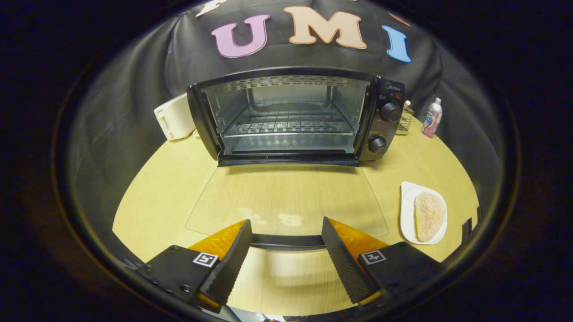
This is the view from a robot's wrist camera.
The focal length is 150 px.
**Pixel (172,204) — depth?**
21.3cm

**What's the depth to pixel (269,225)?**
19.0cm

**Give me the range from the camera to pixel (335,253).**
9.4cm

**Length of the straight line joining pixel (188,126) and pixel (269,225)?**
47.1cm

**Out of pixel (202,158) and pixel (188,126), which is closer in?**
pixel (202,158)

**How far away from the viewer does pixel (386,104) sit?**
17.1cm

